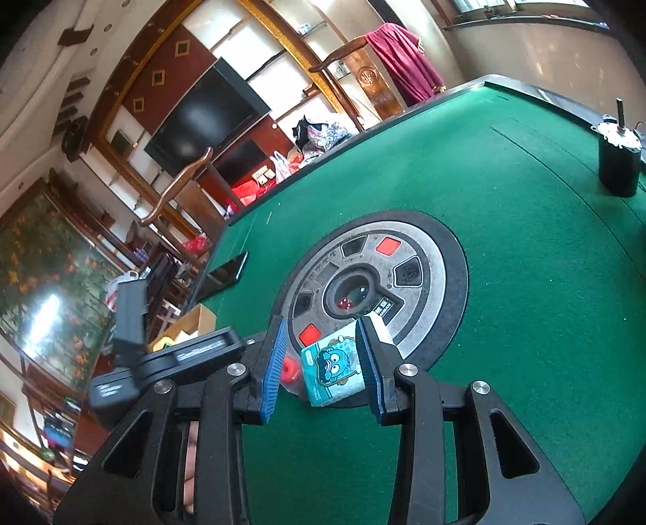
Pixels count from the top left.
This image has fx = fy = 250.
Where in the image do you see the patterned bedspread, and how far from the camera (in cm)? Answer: not in the image
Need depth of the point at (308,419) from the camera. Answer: approximately 18.4 centimetres
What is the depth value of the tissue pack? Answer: approximately 18.1 centimetres
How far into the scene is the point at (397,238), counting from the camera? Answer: approximately 25.6 centimetres
